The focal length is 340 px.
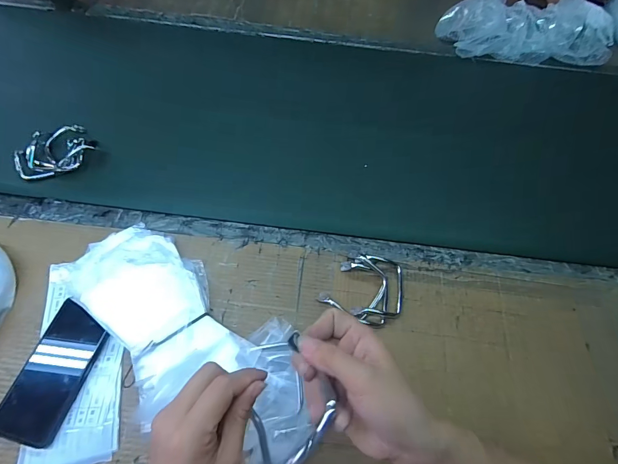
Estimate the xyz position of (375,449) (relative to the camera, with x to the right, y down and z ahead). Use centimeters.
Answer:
(5.1, 16.6, 26.5)

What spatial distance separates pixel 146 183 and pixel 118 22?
1.428ft

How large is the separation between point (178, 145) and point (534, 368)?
704 mm

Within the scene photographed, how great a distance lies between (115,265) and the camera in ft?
1.57

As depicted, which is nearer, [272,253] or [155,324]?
[155,324]

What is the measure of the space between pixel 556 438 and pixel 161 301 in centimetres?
53.5

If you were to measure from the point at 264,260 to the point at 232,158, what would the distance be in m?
0.29

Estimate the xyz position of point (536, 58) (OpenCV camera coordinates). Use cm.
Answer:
(52.9, -40.4, 75.4)

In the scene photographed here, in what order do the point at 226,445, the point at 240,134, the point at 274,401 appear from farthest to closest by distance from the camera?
the point at 240,134
the point at 274,401
the point at 226,445

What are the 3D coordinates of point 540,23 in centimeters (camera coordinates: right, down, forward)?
(54.1, -48.7, 75.3)

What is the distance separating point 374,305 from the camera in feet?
1.62

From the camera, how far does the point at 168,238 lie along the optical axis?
51.5cm

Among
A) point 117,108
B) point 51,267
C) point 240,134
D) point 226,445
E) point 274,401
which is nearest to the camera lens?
point 226,445

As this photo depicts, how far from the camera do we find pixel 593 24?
785 mm

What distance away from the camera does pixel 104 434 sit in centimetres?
41.5

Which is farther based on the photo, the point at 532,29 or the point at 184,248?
the point at 532,29

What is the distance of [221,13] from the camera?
2.640 ft

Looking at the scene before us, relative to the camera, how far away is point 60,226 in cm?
54.2

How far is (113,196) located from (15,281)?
0.19 meters

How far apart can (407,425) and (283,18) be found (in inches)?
34.72

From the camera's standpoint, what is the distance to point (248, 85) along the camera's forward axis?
703mm

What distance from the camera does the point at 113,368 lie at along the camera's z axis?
1.469 feet

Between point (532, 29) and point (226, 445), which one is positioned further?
point (532, 29)
